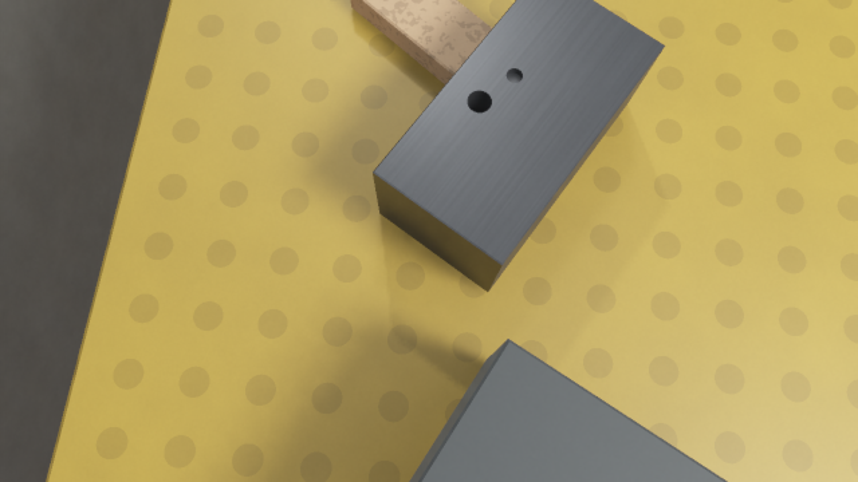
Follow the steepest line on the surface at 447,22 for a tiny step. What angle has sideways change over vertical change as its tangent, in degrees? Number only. 90
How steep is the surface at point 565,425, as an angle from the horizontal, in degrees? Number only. 0
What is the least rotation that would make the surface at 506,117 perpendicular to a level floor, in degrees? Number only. 90
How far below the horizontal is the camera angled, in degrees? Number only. 74
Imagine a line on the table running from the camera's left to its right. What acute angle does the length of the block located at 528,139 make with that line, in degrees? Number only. 53
